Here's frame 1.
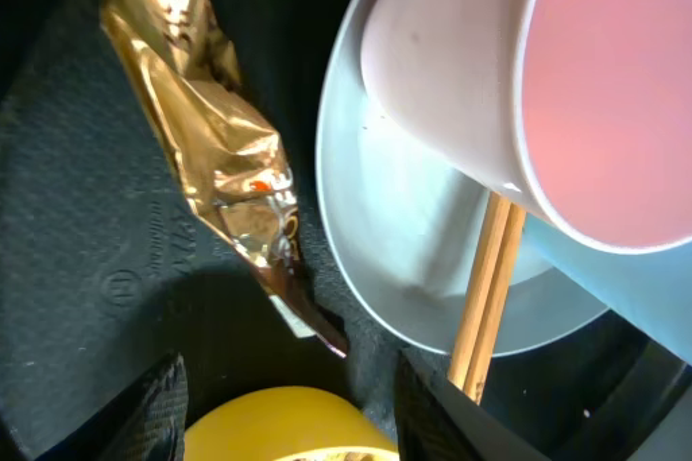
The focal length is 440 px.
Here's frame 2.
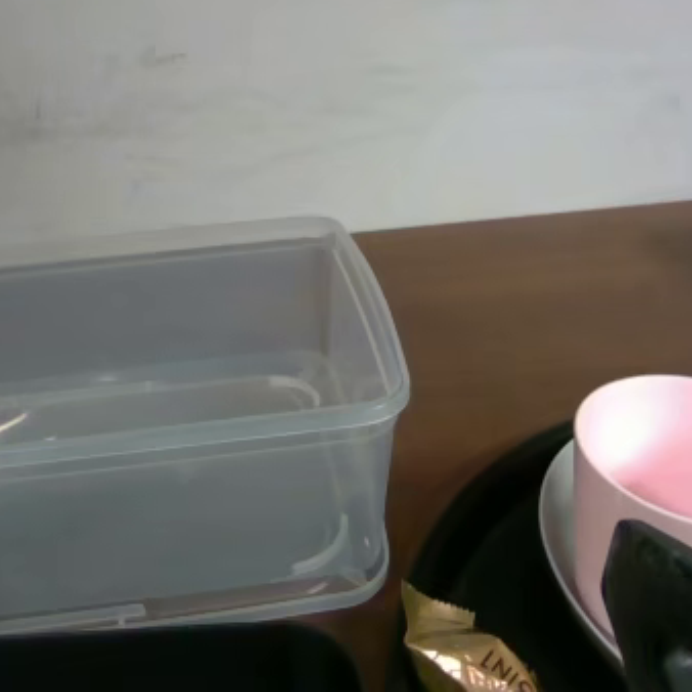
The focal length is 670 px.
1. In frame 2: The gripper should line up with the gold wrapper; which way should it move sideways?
Right
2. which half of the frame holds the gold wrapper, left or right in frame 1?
Left
